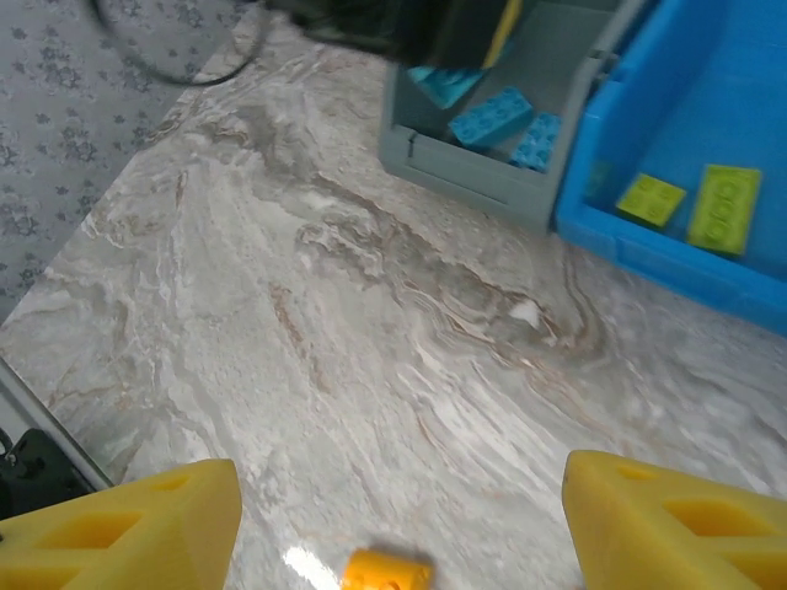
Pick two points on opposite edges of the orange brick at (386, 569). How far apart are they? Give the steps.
True span ≈ 5.3 cm
Opposite edges: (346, 569), (432, 569)
Span in pixels = 432 - 346 = 86 px
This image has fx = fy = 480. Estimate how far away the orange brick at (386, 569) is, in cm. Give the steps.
Depth = focal length × true span / span in pixels = 480 × 5.3 / 86 = 29.6 cm
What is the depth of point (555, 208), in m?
0.32
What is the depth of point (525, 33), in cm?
44.8
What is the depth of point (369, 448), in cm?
34.9
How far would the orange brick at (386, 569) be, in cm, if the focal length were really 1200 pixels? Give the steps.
Depth = focal length × true span / span in pixels = 1200 × 5.3 / 86 = 74.0 cm
